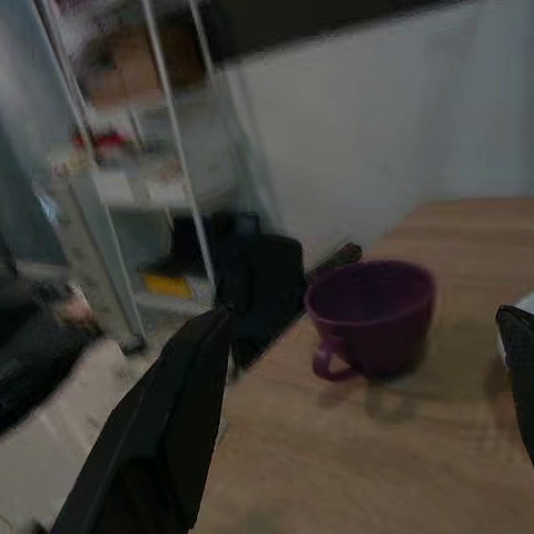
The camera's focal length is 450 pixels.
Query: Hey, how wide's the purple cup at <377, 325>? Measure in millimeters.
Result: About 75 mm across.
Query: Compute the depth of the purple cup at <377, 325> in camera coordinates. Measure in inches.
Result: 11.2 in.
